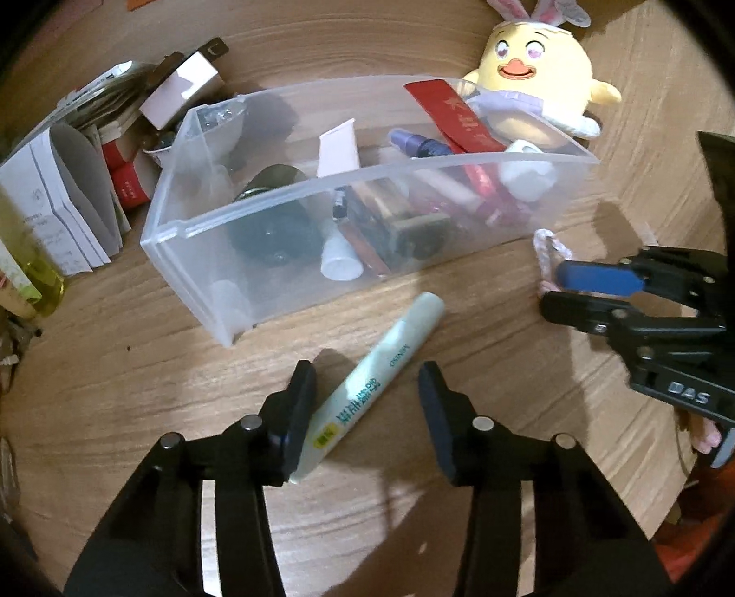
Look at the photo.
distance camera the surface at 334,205 9.7 cm.
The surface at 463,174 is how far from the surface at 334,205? 5.7 cm.
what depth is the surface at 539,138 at 17.3 cm.
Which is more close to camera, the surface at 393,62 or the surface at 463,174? The surface at 463,174.
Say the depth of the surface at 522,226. 17.3 cm.
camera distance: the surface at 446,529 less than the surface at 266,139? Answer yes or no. Yes.
